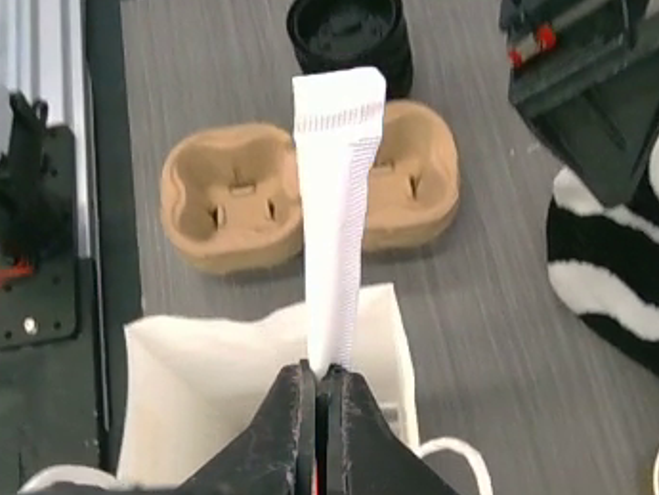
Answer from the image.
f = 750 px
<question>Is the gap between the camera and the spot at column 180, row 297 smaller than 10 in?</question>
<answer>No</answer>
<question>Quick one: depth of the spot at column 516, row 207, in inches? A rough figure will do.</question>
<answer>23 in</answer>
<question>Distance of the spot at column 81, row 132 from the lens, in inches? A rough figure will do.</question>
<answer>26 in</answer>
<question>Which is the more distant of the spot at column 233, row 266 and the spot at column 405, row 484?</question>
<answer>The spot at column 233, row 266</answer>
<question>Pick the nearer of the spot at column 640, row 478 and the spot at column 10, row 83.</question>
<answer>The spot at column 640, row 478</answer>
